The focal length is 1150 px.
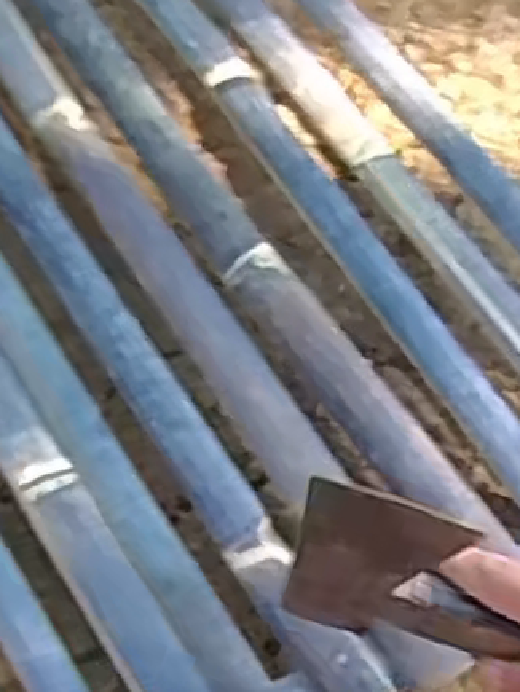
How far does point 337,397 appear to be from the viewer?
66.1 cm

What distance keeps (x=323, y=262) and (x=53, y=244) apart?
17.1 centimetres

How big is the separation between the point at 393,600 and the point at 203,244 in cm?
30.9

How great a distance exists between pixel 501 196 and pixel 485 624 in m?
0.335

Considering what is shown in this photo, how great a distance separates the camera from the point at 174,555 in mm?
594

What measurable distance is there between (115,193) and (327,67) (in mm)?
182

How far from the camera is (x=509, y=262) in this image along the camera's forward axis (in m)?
0.747

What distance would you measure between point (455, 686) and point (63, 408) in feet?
0.849

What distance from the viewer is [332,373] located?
26.24 inches

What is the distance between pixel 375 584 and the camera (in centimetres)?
47.8

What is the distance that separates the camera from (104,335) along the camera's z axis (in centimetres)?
67.3

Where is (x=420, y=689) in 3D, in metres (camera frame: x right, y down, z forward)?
(0.083, 0.176, 0.580)

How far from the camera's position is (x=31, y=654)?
555mm

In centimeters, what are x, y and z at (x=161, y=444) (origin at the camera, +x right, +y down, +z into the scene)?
(-5.4, 5.5, 63.6)

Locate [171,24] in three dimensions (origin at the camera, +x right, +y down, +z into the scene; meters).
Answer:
(-0.062, -0.218, 0.823)

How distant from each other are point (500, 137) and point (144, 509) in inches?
15.13

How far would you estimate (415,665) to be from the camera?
584mm

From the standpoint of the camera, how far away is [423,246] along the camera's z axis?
729 millimetres
